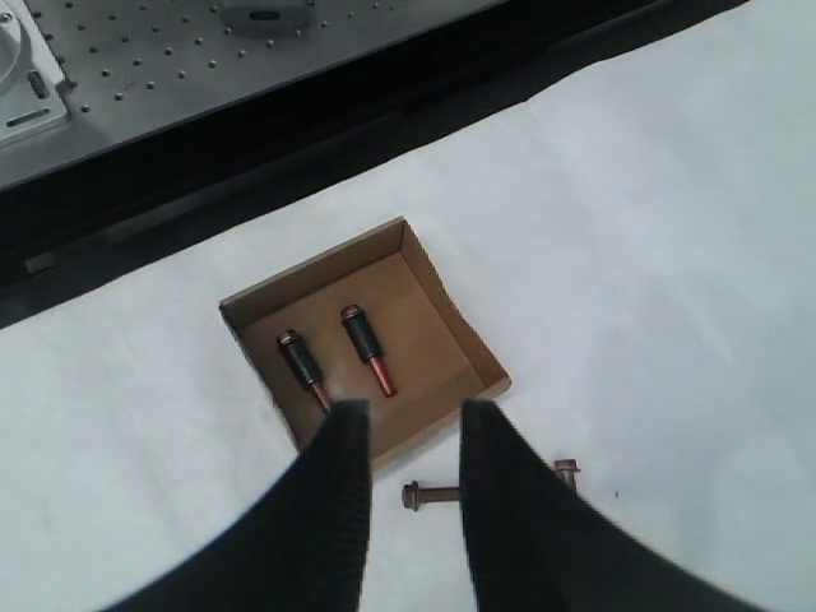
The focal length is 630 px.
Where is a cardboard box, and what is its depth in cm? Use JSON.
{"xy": [440, 364], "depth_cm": 47.5}
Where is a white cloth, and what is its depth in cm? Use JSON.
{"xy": [627, 213], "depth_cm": 54.3}
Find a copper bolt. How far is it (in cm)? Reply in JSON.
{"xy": [570, 468], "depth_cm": 45.0}
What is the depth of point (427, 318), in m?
0.487
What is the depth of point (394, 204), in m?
0.519
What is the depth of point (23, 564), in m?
0.394
